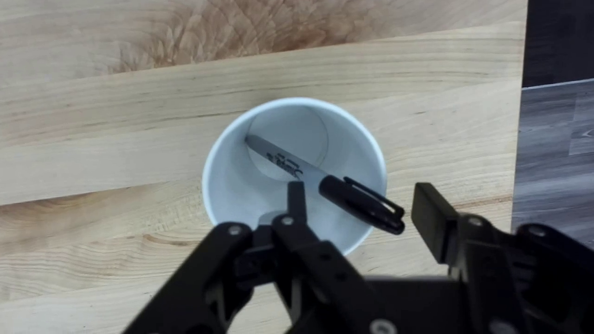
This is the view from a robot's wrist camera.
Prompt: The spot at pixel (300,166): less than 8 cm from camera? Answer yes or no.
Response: No.

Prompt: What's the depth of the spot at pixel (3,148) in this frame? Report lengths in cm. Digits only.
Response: 25.1

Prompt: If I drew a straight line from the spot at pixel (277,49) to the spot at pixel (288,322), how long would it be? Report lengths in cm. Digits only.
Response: 24.4

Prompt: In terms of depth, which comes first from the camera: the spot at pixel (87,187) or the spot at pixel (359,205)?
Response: spot at pixel (359,205)

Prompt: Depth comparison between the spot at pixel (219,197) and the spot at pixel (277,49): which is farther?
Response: spot at pixel (277,49)

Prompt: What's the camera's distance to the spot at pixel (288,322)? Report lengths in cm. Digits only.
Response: 32.2

